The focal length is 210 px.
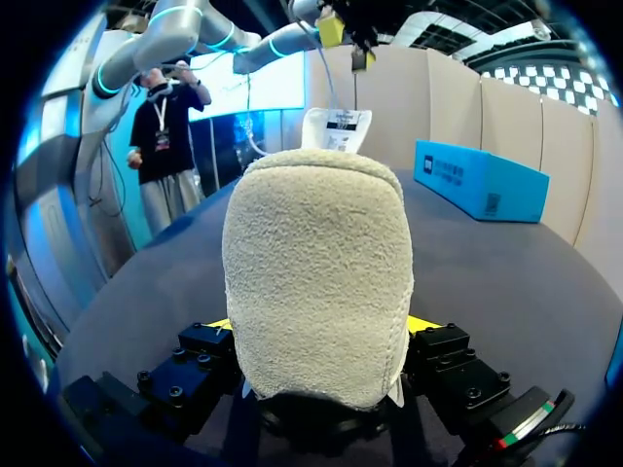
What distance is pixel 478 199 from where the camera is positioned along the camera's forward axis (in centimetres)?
32.6

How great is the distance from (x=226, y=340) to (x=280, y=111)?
1973mm

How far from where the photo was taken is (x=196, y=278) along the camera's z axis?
200 millimetres

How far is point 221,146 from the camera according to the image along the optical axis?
5.221ft

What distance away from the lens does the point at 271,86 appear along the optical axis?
4.409 ft

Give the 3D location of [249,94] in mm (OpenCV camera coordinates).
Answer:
(-635, -1219, 1324)

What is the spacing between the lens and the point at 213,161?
156.9cm

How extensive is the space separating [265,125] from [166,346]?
84.79 inches

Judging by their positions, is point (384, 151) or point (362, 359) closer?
point (362, 359)

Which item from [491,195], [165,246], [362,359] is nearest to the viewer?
[362,359]

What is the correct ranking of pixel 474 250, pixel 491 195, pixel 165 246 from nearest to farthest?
1. pixel 474 250
2. pixel 165 246
3. pixel 491 195

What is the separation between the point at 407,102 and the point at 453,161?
147.4 centimetres

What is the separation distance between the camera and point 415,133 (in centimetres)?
151.2

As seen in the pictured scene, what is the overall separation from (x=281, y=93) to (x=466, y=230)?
69.91 inches

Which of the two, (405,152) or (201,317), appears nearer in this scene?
(201,317)

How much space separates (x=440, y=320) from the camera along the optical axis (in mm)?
148

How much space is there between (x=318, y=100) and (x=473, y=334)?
78.54 inches

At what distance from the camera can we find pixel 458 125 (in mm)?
1434

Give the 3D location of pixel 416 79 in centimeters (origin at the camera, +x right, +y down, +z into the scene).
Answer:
(79.7, -140.6, 125.3)

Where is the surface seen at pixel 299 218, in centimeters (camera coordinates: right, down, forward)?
(-0.7, -0.6, 5.5)

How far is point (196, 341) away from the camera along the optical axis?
60 mm

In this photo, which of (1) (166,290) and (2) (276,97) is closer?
(1) (166,290)

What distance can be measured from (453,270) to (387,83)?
1.865 metres
